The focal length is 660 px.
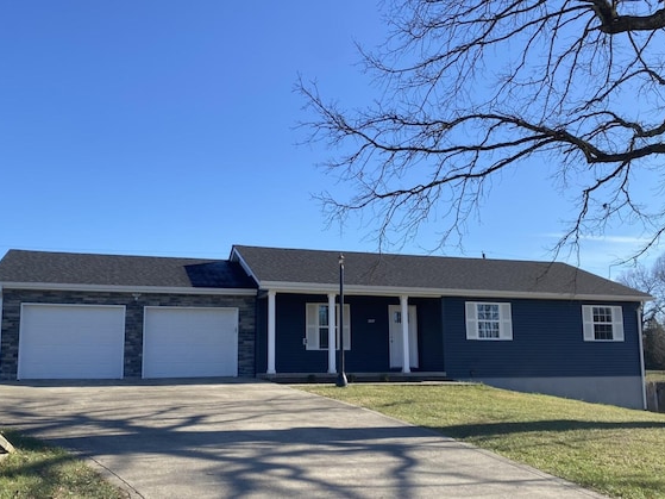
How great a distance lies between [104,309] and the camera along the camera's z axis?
60.9 feet

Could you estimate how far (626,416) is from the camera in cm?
1366

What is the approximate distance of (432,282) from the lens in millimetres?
21005

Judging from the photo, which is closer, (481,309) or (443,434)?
(443,434)

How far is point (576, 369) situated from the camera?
72.1ft

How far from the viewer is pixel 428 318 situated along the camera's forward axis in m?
21.7

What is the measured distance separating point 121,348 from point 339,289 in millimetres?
6409

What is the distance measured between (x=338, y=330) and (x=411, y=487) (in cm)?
1426

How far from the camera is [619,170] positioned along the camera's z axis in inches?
447

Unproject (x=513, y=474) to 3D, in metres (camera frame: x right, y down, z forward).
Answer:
(2.01, 2.51, 7.31)

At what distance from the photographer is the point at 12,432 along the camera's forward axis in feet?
27.7

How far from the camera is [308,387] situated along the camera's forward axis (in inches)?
630

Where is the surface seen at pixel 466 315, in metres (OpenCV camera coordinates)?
(4.30, 2.09, 20.98)

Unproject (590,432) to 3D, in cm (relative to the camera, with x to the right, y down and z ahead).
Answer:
(399, 283, 1015)

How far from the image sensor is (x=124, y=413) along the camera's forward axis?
1087 centimetres

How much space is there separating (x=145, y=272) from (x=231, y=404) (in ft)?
29.1

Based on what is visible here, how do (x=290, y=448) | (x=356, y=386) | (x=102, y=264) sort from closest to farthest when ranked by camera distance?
(x=290, y=448), (x=356, y=386), (x=102, y=264)

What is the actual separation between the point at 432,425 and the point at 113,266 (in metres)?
13.2

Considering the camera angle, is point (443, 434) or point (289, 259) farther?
point (289, 259)

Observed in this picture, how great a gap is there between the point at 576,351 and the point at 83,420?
17.1 m

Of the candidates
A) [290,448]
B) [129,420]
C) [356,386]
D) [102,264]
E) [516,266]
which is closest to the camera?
[290,448]

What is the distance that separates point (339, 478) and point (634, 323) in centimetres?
1916

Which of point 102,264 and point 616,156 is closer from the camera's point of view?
point 616,156
